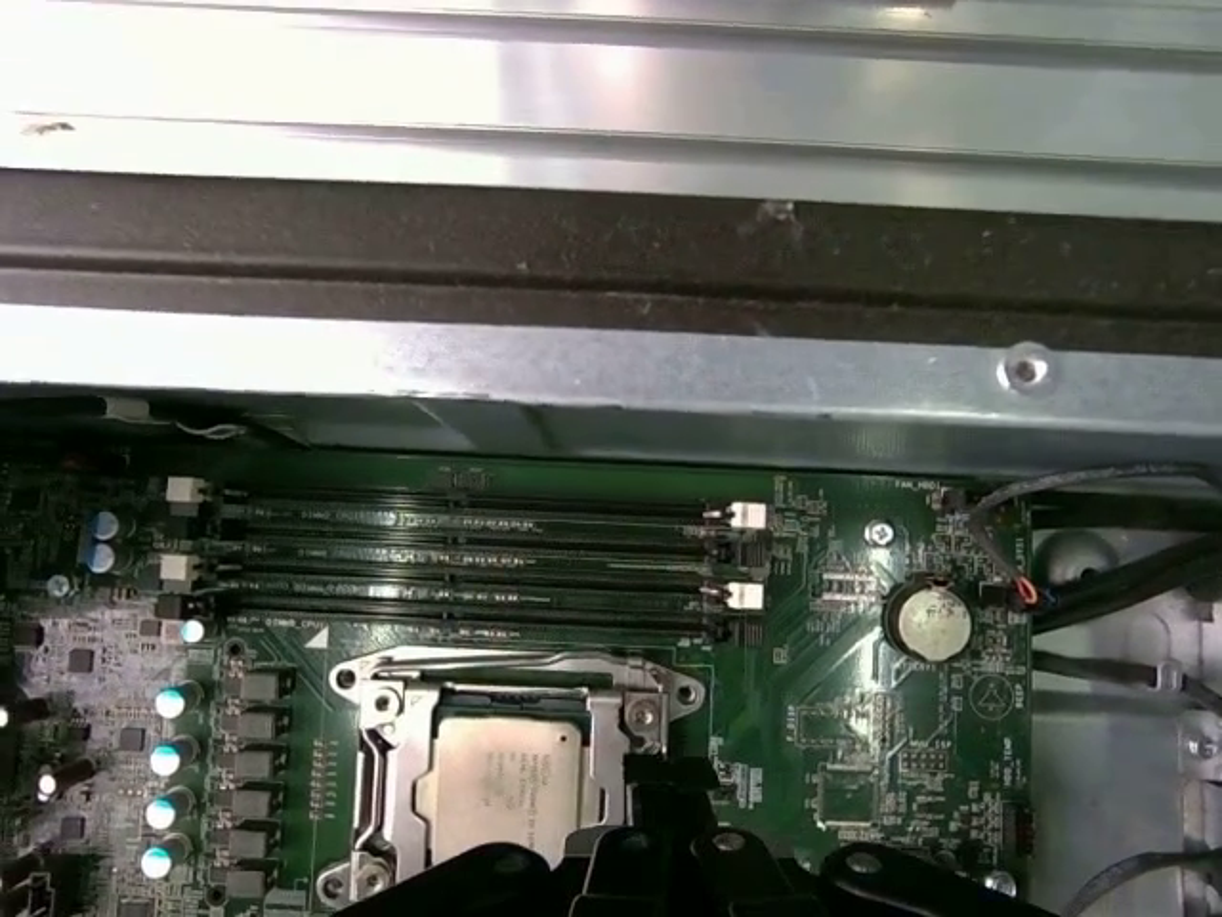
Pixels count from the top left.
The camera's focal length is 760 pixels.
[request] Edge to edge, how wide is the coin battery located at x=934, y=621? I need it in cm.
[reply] roughly 2.4 centimeters
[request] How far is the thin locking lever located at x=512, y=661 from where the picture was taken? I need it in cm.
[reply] It's roughly 20.6 centimeters from the lens.
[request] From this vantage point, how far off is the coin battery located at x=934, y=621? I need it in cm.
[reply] About 20.4 centimeters from the camera.
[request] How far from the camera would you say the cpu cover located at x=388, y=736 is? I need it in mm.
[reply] Around 204 millimeters.
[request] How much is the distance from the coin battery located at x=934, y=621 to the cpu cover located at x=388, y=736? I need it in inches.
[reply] The distance is about 6.0 inches.
